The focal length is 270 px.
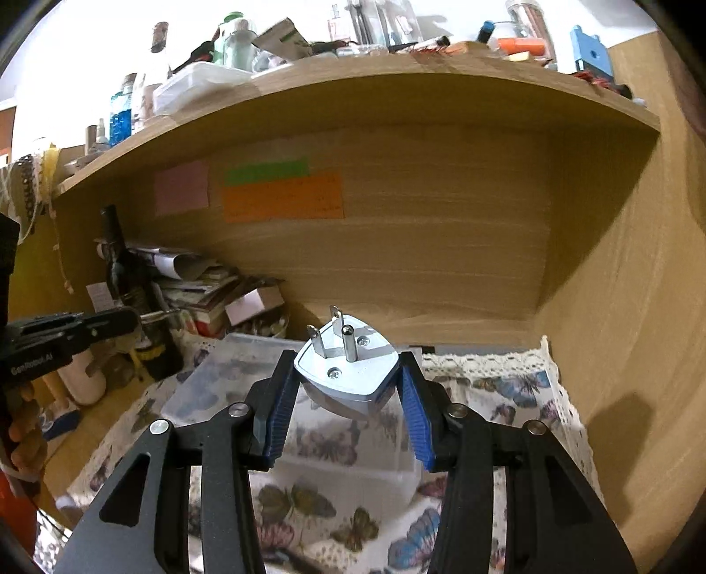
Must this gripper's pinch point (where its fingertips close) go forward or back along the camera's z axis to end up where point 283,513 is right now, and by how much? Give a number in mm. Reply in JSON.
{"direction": "forward", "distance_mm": 61}

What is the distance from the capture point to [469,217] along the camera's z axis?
34.3 cm

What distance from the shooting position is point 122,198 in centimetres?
41.4

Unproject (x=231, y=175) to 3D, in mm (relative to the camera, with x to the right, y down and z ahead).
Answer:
(-186, -189, 385)

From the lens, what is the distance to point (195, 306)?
0.370 metres

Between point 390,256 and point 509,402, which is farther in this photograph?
point 390,256

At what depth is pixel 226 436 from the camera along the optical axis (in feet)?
0.205

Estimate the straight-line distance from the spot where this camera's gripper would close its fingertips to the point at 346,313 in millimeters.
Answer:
324

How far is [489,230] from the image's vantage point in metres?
0.343

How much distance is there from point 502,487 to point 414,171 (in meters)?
0.373

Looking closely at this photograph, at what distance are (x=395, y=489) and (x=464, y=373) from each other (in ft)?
0.638

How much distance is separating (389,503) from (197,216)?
0.514m

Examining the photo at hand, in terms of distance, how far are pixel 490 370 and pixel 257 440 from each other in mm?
359

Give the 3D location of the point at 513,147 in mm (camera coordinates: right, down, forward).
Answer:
(228, -197, 280)

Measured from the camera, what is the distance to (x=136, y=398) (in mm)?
319

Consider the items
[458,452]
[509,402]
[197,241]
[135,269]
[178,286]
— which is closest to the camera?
[458,452]

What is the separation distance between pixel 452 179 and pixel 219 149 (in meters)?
0.349

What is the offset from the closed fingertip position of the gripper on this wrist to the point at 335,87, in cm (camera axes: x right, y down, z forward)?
(-0.9, -17.2, 1.3)

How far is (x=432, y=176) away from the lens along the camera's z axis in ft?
1.083

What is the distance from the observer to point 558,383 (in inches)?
9.78

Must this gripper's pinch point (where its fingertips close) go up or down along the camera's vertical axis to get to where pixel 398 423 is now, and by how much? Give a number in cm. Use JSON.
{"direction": "down", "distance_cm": 11.7}

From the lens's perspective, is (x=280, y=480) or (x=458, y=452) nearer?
(x=458, y=452)

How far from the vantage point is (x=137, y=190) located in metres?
0.426

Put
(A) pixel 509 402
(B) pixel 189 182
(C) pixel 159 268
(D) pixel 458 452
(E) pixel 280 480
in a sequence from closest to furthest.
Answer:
(D) pixel 458 452 < (E) pixel 280 480 < (A) pixel 509 402 < (C) pixel 159 268 < (B) pixel 189 182

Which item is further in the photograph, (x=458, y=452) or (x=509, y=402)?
(x=509, y=402)

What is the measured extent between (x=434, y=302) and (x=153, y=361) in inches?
18.13

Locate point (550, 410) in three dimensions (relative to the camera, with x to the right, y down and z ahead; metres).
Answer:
(0.262, 0.151, 0.251)
